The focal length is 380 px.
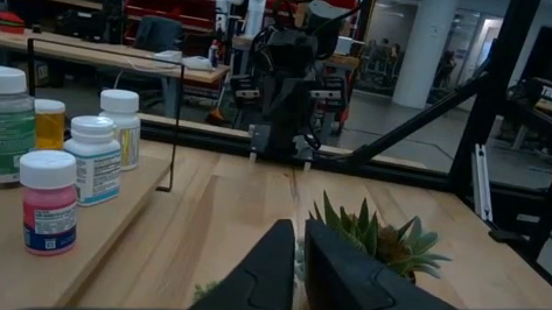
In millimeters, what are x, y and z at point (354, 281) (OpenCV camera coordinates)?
(14, 23, 69)

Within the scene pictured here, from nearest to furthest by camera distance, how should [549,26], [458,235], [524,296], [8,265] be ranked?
[8,265]
[524,296]
[458,235]
[549,26]

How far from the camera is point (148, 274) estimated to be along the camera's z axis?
14.20 inches

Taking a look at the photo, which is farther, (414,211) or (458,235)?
(414,211)

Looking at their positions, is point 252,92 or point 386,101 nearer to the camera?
point 252,92

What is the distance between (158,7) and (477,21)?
388.4cm

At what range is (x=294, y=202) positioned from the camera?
0.587m

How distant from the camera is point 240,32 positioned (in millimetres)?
2503

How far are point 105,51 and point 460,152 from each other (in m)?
2.224

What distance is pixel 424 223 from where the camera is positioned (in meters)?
0.608

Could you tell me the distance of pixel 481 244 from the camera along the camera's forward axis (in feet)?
1.874

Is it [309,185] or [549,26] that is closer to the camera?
[309,185]

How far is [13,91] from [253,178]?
0.377 metres

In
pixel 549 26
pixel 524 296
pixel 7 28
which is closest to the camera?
pixel 524 296

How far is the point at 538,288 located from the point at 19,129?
2.080 ft

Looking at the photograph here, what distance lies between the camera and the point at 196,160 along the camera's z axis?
68.5cm

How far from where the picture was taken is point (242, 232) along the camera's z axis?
47.0cm

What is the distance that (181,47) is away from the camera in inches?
119.33

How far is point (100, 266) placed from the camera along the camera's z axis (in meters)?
0.358

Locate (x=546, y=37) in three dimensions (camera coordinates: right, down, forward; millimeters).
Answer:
(3038, -1312, 4318)

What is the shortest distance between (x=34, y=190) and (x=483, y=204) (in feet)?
2.289

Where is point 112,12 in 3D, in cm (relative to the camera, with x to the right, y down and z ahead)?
(-128.7, -112.4, 300.0)
